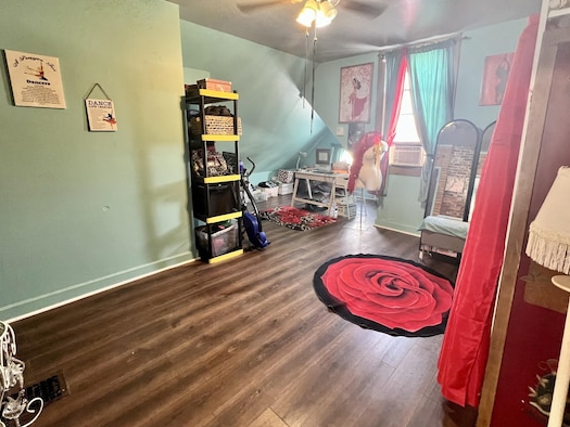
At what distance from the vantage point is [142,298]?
2400 mm

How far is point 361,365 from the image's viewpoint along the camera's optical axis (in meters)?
1.68

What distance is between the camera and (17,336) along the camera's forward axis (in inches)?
79.4

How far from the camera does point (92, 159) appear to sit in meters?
2.31

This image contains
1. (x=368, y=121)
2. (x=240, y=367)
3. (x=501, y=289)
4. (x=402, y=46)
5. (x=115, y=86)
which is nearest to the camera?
(x=501, y=289)

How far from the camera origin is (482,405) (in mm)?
1157

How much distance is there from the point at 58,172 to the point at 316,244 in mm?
2604

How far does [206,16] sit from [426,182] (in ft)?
10.6

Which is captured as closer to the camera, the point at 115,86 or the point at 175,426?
the point at 175,426

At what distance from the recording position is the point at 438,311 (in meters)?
2.10

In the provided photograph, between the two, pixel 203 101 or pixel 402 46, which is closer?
pixel 203 101

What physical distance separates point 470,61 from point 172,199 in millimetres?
3666

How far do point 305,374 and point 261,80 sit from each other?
3937 millimetres

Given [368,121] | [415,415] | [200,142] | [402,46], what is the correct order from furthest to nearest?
[368,121], [402,46], [200,142], [415,415]

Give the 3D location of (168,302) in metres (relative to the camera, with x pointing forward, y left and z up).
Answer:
(2.33, 0.94, -0.72)

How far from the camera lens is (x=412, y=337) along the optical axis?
187 centimetres

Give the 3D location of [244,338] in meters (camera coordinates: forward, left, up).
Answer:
(1.91, 0.26, -0.84)

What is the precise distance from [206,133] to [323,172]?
2409 mm

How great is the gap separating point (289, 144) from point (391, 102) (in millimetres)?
2697

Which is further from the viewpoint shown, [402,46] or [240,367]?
[402,46]

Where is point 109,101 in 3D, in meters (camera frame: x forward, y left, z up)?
(2.28, 1.46, 0.95)

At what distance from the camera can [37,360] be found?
181 cm

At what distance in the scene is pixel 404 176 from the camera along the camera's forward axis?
370 cm
